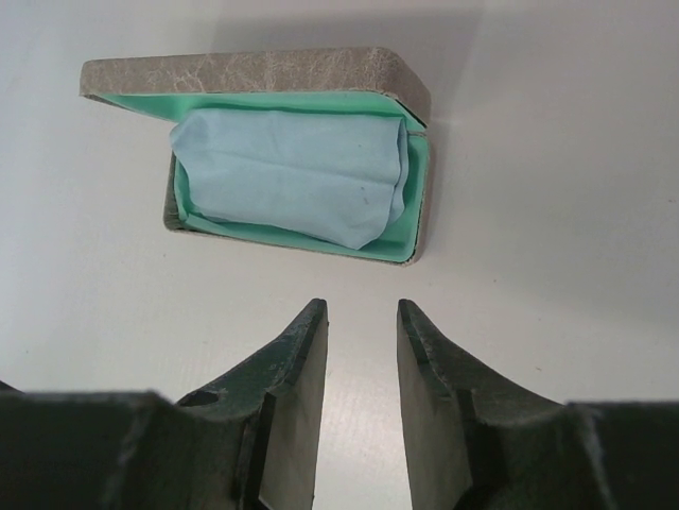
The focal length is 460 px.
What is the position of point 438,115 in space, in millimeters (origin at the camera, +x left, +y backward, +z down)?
(-52, -233, -72)

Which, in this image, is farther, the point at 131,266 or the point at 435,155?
the point at 131,266

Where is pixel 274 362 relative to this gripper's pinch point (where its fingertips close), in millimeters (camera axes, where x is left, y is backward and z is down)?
(20, 57, 4)

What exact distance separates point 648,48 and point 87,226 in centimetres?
35.5

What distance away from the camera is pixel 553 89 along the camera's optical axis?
0.690 feet

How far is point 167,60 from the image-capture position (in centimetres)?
19.9

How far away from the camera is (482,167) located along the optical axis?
0.22 metres

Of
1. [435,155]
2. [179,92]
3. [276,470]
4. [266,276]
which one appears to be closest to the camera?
[276,470]

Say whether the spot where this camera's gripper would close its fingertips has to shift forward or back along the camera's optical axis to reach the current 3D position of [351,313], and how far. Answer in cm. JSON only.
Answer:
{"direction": "forward", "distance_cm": 10.1}

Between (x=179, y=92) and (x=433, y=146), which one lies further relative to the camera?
(x=433, y=146)

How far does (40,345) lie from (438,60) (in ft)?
1.13

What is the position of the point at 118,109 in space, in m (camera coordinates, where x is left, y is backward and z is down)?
(0.153, -0.325, -0.101)

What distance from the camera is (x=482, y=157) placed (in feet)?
0.73

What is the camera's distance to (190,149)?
0.900 feet

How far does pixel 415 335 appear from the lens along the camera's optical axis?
107 millimetres

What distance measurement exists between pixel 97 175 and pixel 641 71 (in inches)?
13.27

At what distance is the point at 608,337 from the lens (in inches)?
7.83

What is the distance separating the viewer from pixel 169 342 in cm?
30.2

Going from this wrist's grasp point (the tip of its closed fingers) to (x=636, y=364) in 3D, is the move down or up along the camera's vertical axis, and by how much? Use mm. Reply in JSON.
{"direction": "down", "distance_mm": 32}

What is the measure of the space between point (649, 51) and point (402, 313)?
17.6 cm

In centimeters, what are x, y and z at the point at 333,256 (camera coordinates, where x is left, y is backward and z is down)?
(0.3, -25.6, 0.1)

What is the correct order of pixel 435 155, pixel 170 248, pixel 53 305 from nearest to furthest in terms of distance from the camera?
pixel 435 155
pixel 170 248
pixel 53 305

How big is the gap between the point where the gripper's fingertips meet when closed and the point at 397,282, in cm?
9.4

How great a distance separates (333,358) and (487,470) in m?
0.21

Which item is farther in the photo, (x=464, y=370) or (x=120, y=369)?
(x=120, y=369)

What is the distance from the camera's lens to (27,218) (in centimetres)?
36.2

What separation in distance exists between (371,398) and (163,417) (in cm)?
22.1
